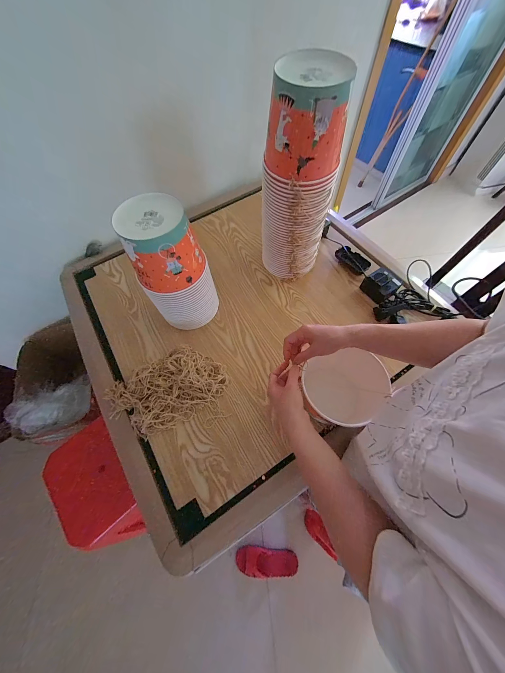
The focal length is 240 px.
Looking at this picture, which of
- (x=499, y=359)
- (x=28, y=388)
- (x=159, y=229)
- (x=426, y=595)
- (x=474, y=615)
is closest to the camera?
(x=474, y=615)

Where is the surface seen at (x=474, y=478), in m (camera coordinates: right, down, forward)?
(0.178, 0.114, 0.189)

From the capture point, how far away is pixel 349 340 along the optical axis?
40.9 cm

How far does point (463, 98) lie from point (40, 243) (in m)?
2.747

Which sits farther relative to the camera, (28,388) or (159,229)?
(28,388)

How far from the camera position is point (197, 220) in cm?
84.9

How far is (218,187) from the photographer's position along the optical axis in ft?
3.172

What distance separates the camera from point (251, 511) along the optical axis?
473mm

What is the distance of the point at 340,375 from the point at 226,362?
285 mm

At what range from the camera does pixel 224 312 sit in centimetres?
67.8

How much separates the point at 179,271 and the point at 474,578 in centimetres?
52.5

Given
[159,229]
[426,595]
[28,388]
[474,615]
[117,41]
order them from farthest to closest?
[28,388] → [117,41] → [159,229] → [426,595] → [474,615]

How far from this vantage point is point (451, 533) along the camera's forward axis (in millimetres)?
186

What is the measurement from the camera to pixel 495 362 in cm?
25.0

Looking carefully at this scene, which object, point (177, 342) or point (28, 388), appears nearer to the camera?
point (177, 342)

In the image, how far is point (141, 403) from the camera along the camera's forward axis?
1.777 ft

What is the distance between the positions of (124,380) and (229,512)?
386mm

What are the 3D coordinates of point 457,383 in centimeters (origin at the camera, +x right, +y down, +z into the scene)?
(23.9, 5.5, 27.5)

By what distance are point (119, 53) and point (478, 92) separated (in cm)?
239.2

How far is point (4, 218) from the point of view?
35.39 inches

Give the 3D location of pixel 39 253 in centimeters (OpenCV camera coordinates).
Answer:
(-93.1, -36.0, 102.7)

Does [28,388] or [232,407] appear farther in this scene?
[28,388]

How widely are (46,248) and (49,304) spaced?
248mm
